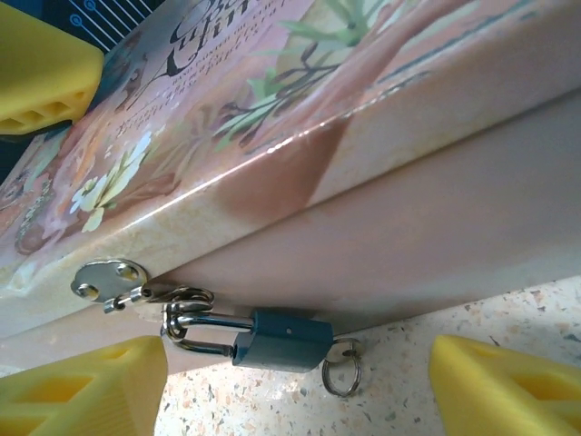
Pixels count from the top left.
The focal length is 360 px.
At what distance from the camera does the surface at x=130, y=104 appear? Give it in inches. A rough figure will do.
5
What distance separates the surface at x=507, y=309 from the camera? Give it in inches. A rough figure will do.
4
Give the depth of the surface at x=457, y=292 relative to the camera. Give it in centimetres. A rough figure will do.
10
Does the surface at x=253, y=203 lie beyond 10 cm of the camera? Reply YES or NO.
NO.
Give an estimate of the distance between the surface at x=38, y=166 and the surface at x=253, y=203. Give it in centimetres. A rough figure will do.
14
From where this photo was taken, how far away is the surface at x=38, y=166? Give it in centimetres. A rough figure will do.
16
